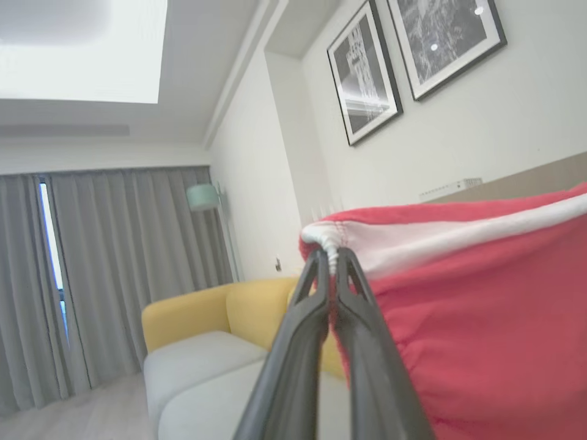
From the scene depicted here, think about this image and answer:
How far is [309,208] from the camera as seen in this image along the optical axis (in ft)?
6.262

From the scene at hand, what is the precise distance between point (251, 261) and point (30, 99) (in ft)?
6.914

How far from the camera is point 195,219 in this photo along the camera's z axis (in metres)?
3.572

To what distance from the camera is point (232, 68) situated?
2506 millimetres

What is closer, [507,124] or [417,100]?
[507,124]

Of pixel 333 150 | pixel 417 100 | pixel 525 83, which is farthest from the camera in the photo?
pixel 333 150

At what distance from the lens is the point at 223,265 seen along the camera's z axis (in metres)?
3.592

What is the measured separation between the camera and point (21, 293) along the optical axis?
9.087 ft

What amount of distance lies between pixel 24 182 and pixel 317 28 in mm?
2976

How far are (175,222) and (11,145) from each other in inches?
61.55

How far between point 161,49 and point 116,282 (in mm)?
2180

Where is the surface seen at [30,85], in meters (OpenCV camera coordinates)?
(-1.893, -0.973, 2.329)

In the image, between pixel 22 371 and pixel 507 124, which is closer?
pixel 507 124

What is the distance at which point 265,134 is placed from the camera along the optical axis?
7.146 feet

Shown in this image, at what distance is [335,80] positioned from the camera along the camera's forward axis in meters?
1.780

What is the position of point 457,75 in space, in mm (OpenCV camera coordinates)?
(648, -578, 1126)

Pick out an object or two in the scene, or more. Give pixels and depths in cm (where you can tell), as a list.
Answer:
- teal lamp shade (202, 197): 303.2 cm
- tan wooden panel (550, 177): 68.0 cm
- yellow upholstered sofa (201, 311): 249.1 cm
- pale grey seat (201, 373): 137.6 cm
- white gathered band (458, 235)

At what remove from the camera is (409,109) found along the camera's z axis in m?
1.367
